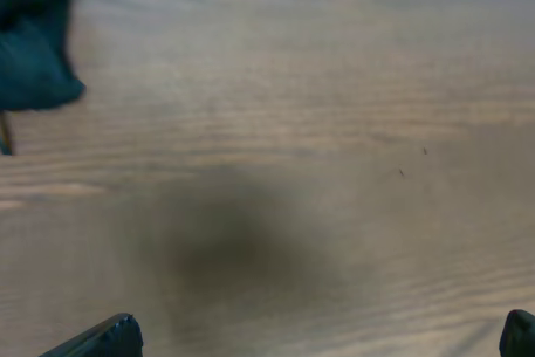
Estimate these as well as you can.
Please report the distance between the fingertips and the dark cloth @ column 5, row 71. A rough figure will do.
14 in

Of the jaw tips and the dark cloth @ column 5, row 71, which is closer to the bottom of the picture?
the jaw tips

